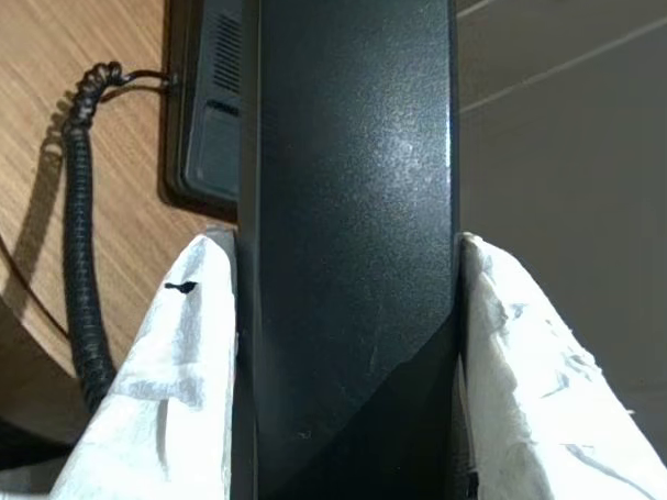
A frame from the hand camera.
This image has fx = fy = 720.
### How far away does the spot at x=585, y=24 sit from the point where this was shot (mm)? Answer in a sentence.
The spot at x=585, y=24 lies at roughly 1078 mm from the camera.

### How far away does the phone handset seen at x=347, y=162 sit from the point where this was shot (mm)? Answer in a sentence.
The phone handset seen at x=347, y=162 lies at roughly 101 mm from the camera.

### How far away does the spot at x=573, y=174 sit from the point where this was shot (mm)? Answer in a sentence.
The spot at x=573, y=174 lies at roughly 1124 mm from the camera.

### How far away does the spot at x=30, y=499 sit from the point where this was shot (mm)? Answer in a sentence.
The spot at x=30, y=499 lies at roughly 670 mm from the camera.

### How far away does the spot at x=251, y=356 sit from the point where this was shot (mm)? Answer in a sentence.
The spot at x=251, y=356 lies at roughly 93 mm from the camera.

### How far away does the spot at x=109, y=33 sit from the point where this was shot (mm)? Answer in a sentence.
The spot at x=109, y=33 lies at roughly 465 mm from the camera.

